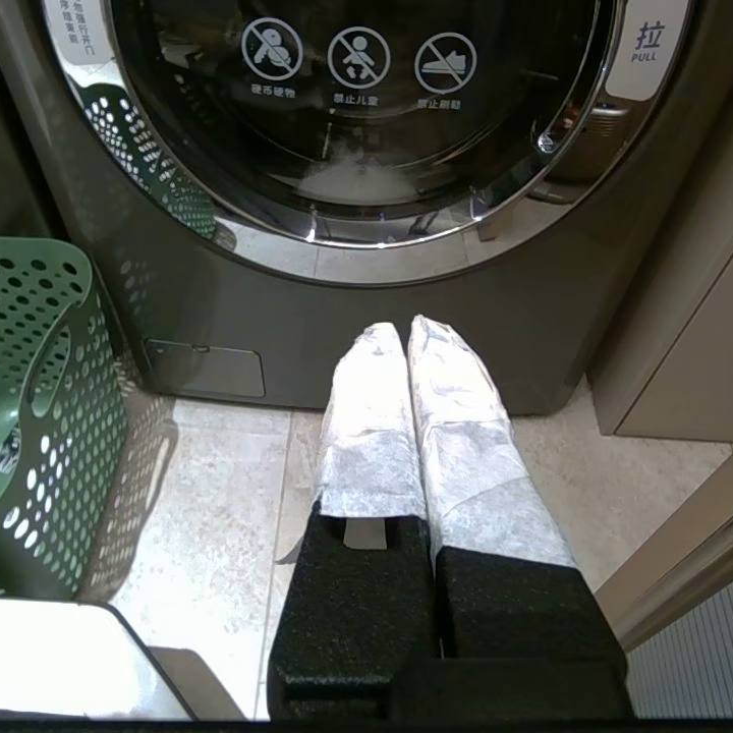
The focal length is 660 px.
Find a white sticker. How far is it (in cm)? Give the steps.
Position in the image: (635, 67)
Endpoints: (619, 39), (673, 54)
Apparent size = sqrt((673 - 619)**2 + (54 - 39)**2) = 56 px
Physical size ~ 4.8 cm
Distance = focal length * physical size / apparent size = 660 * 4.8 / 56 = 56.6 cm
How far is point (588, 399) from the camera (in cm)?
102.6
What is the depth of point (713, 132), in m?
0.648
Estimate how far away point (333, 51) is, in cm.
55.7
